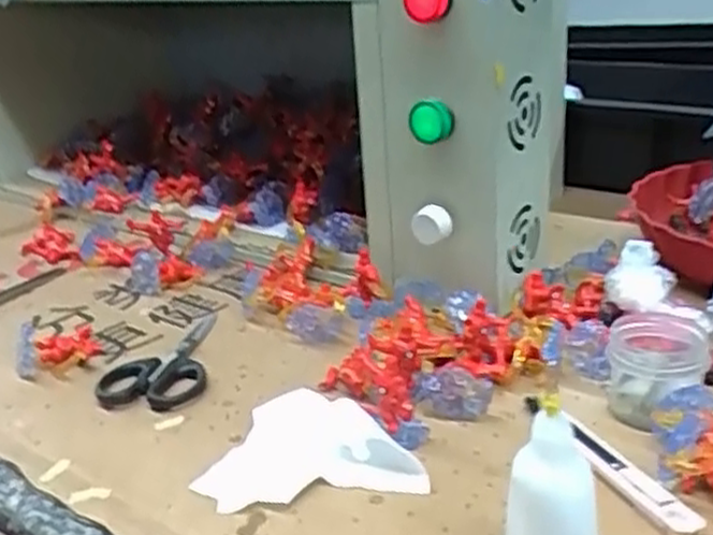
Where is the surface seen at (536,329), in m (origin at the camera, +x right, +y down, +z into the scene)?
(0.118, 0.040, 0.529)

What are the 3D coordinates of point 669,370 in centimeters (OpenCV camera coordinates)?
(16.7, 5.5, 42.7)

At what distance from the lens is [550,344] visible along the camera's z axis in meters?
0.523

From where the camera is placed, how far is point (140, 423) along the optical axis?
0.496 m

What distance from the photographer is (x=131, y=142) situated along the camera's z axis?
1.203 meters

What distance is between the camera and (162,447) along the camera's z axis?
0.473 m

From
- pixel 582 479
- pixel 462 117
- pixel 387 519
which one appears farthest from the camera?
pixel 462 117

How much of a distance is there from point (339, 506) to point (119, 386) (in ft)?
0.637

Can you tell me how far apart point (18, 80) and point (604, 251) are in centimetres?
93.1

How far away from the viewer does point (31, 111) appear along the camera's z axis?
4.018 ft

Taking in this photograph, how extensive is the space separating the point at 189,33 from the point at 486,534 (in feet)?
2.720

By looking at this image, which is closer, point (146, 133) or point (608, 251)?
point (608, 251)

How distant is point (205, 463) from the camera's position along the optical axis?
1.468 feet

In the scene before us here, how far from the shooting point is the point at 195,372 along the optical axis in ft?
1.787

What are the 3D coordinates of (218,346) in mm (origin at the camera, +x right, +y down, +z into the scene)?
(-99, 57, 593)

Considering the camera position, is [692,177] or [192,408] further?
[692,177]

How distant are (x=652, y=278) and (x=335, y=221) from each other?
28.4cm

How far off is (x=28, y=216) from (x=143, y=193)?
146 millimetres

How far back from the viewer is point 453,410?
1.522ft

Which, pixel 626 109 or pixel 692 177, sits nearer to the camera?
pixel 692 177

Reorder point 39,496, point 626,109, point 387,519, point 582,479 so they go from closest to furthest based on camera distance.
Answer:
point 582,479 < point 387,519 < point 39,496 < point 626,109

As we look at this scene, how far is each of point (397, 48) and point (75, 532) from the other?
0.387 metres

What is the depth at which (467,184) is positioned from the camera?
0.593 meters
